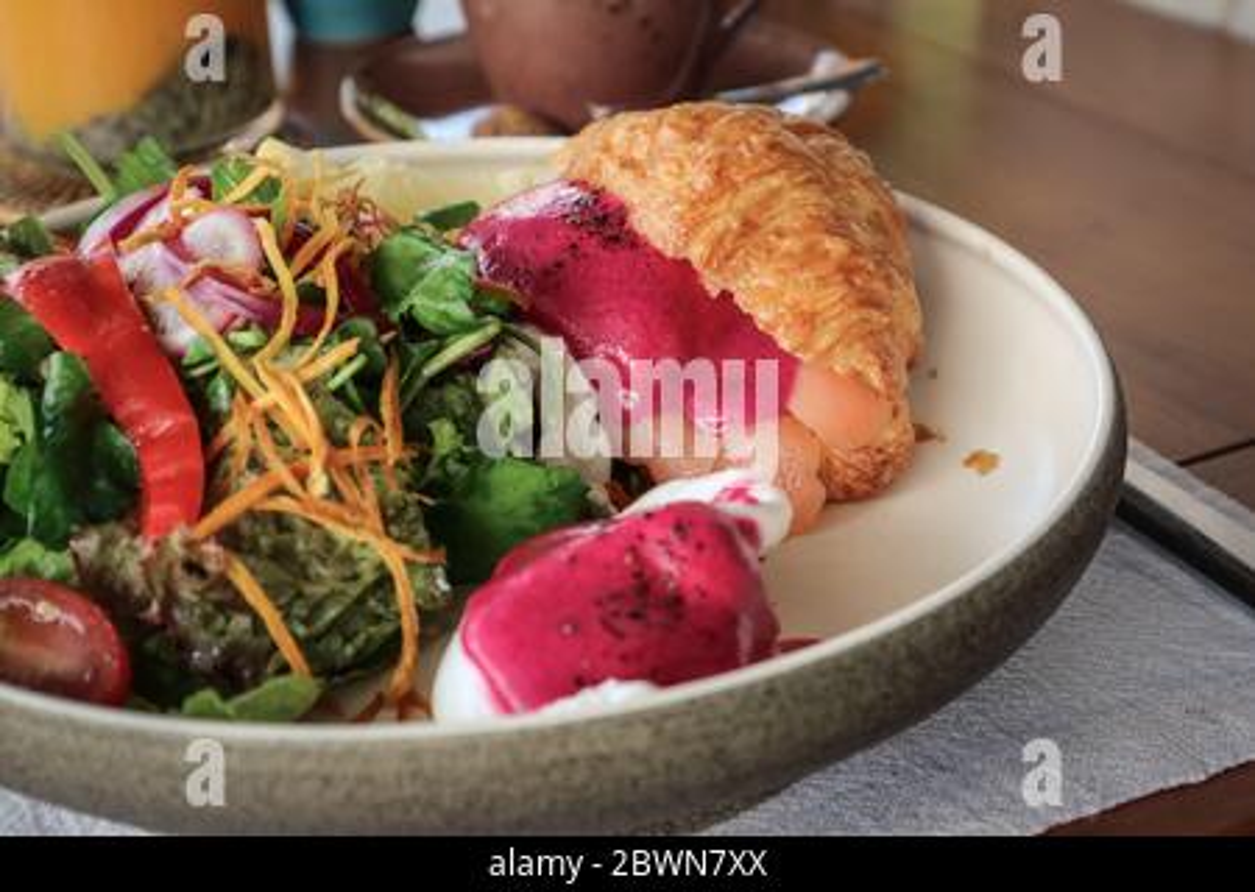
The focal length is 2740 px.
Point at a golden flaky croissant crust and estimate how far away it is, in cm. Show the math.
Position in the image: (776, 243)
Opposite edges: (653, 112), (913, 444)
Size in the image = √((913 − 653)² + (444 − 112)²) = 422 px
Physical size ≈ 10.6 cm
Distance from the camera = focal length × physical size ÷ size in the image = 2740 × 10.6 ÷ 422 = 68.8 cm
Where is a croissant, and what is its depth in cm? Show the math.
Position in the image: (734, 271)
Opposite edges: (561, 165), (907, 405)
Size in the image = √((907 − 561)² + (405 − 165)²) = 421 px
Physical size ≈ 10.6 cm
Distance from the camera = focal length × physical size ÷ size in the image = 2740 × 10.6 ÷ 421 = 69.0 cm
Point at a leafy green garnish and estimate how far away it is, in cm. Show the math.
Position in the image: (257, 701)
Opposite edges: (182, 712), (322, 692)
Size in the image = √((322 − 182)² + (712 − 692)²) = 141 px
Physical size ≈ 3.0 cm
Distance from the camera = focal length × physical size ÷ size in the image = 2740 × 3.0 ÷ 141 = 58.3 cm
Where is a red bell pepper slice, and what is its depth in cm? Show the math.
Position in the image: (124, 377)
Opposite edges: (57, 257), (199, 517)
Size in the image = √((199 − 57)² + (517 − 257)²) = 296 px
Physical size ≈ 6.8 cm
Distance from the camera = focal length × physical size ÷ size in the image = 2740 × 6.8 ÷ 296 = 62.9 cm
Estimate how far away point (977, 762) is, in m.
0.612
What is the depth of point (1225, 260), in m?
0.854
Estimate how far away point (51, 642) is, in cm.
58.1
